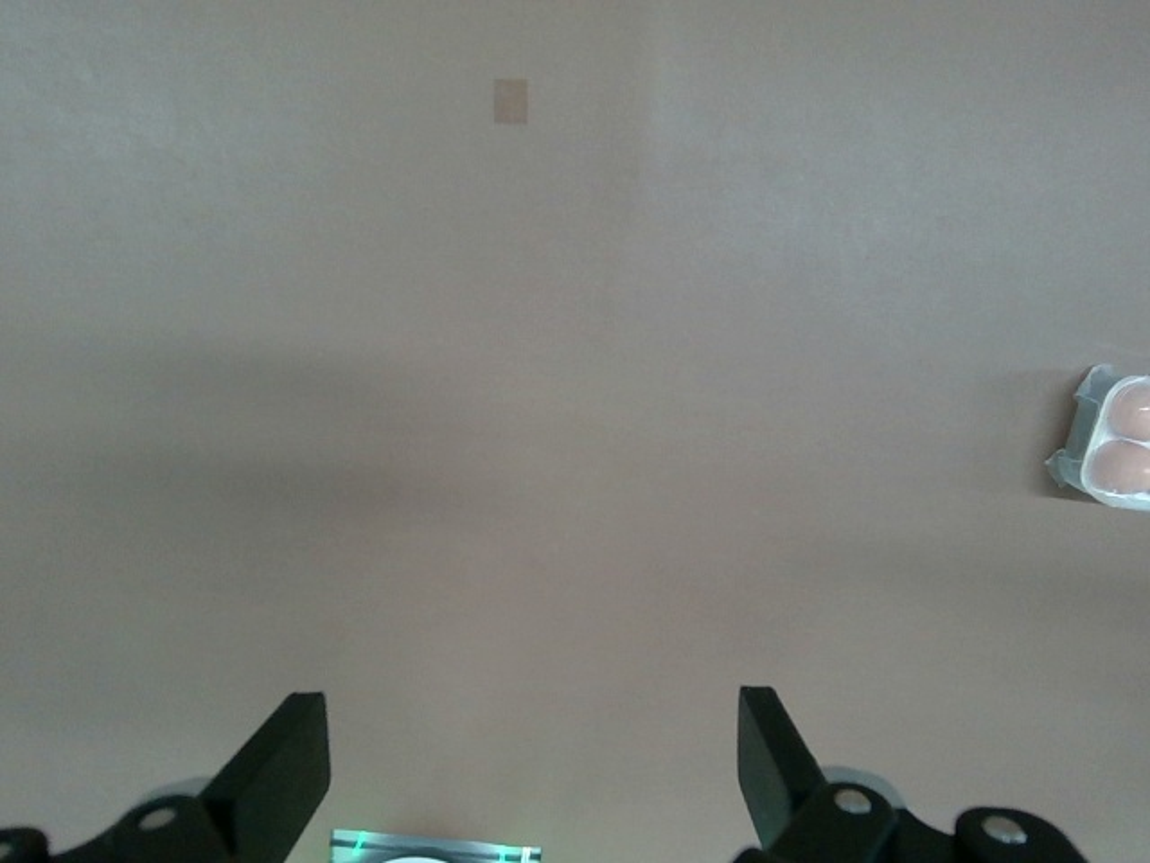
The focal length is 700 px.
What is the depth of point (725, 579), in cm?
58.7
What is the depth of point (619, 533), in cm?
57.3
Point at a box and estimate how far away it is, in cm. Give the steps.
Pixel: (1109, 437)
Endpoints: (1097, 365), (1097, 500)
Apparent size = 500 - 365 = 135 px
Real size: about 10.8 cm
Depth = focal length * real size / apparent size = 700 * 10.8 / 135 = 56.0 cm
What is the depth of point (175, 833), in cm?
10.0
